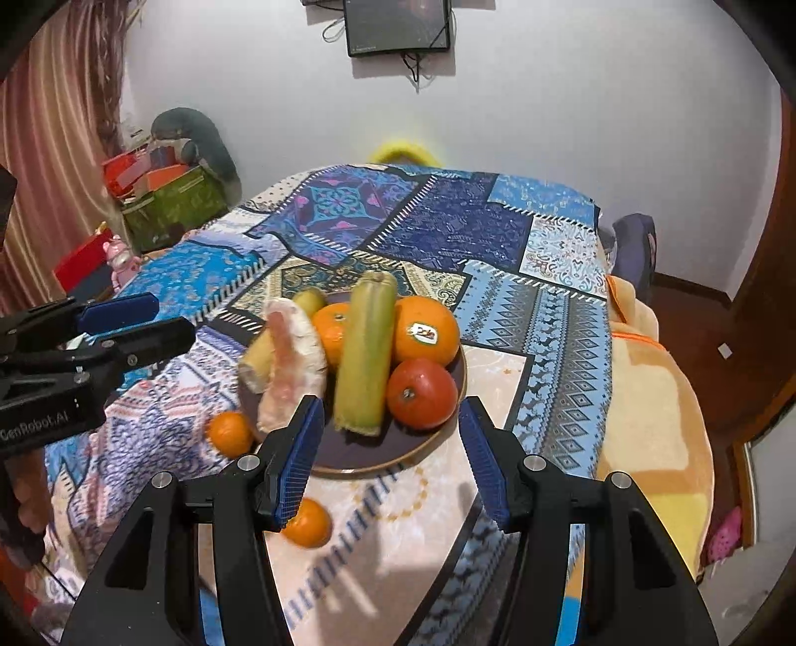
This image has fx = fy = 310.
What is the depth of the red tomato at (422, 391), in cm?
20.7
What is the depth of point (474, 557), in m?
0.153
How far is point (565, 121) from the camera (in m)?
0.865
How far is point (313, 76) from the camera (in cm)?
95.2
